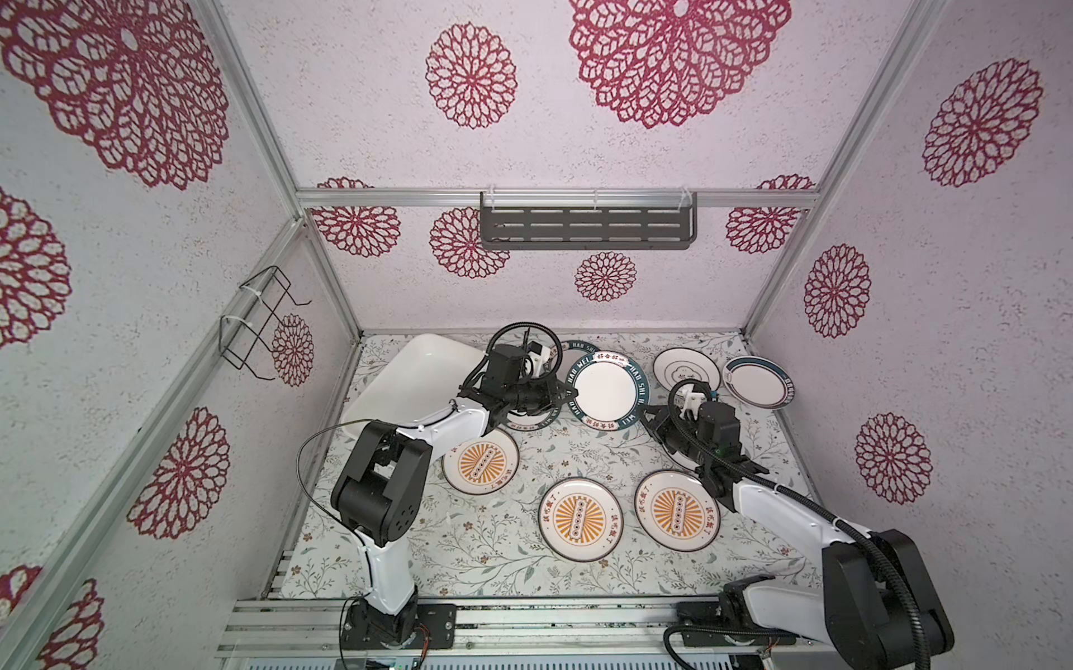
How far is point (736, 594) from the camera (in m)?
0.67
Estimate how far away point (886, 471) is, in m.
0.81
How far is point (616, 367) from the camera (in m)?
0.91
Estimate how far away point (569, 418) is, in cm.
105.1
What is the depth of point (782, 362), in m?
1.14
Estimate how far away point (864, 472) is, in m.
0.87
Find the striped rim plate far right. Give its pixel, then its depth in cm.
(759, 383), 111.9 cm
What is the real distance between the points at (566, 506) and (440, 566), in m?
0.28
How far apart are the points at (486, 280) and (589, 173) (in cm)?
39.2
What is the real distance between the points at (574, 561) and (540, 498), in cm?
14.8
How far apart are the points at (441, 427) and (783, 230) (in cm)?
99.0
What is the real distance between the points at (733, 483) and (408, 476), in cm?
47.1
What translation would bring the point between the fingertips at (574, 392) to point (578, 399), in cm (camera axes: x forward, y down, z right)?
-1.1, 1.4, 0.6
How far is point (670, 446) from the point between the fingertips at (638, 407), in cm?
11.5
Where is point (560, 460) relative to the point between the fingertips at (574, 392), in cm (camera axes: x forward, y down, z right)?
7.6, 16.3, -2.7
